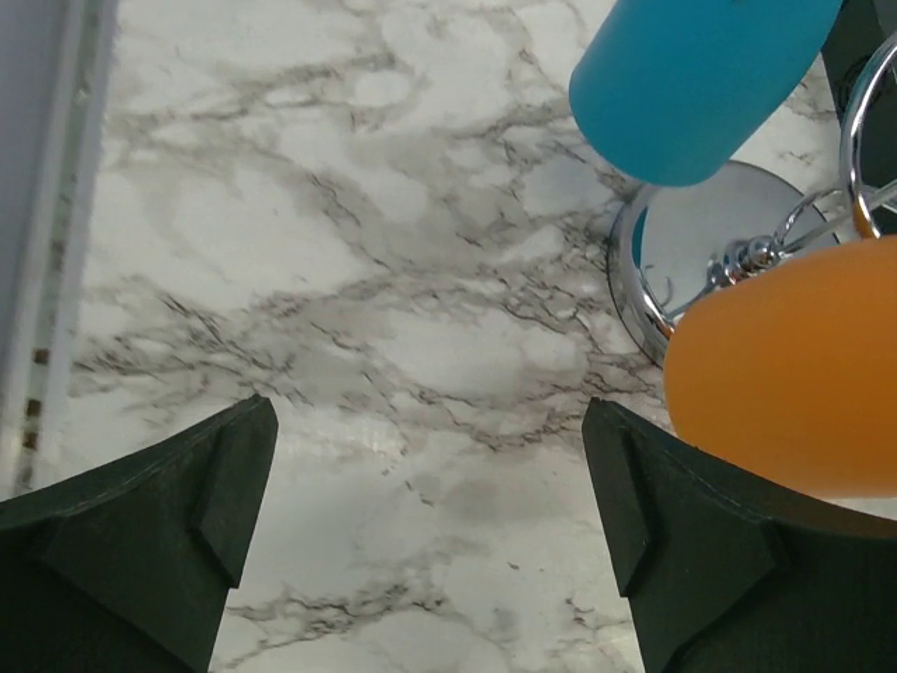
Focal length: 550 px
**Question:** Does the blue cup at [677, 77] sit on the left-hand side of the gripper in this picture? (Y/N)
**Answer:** N

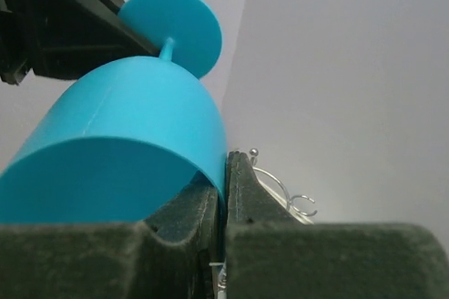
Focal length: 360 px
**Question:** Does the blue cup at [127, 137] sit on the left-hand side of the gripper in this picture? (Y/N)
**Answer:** Y

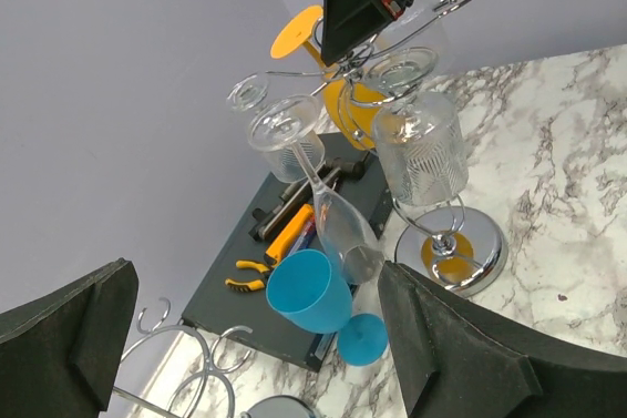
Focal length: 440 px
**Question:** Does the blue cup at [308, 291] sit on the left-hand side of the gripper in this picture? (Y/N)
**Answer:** N

